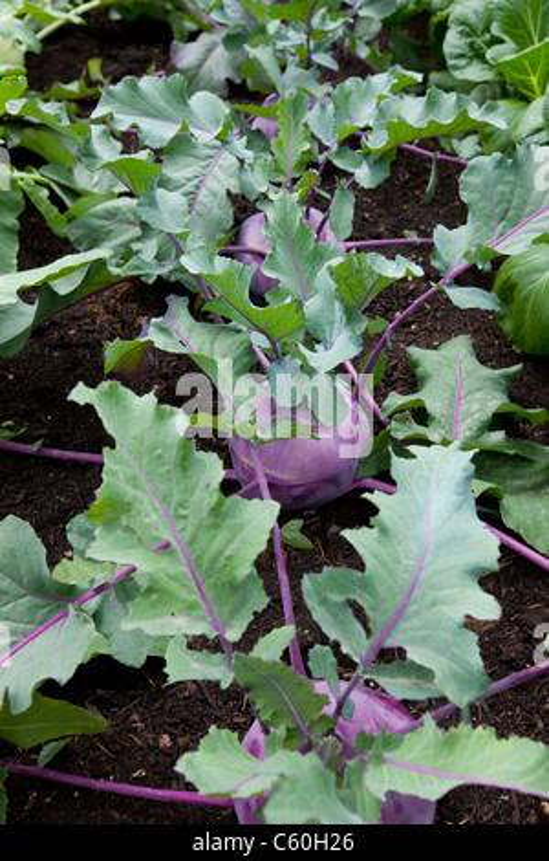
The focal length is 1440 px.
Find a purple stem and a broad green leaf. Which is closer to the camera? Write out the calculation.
Purple stem: at (280, 568), depth ≈ 80.5 cm
Broad green leaf: at (174, 515), depth ≈ 70.9 cm
Comparison: 70.9 < 80.5
Closer: broad green leaf
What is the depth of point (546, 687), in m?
0.823
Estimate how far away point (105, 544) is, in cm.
69.7
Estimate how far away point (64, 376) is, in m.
1.008
